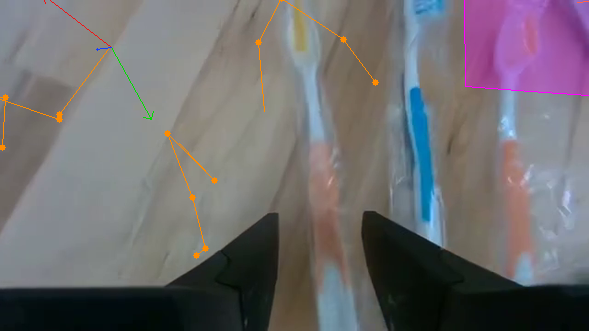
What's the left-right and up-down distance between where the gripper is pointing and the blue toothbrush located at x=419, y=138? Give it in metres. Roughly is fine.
right 0.04 meters / up 0.02 meters
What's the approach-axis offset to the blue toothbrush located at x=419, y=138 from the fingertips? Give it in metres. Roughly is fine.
0.03 meters
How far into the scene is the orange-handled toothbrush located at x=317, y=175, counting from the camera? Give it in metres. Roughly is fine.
0.13 meters
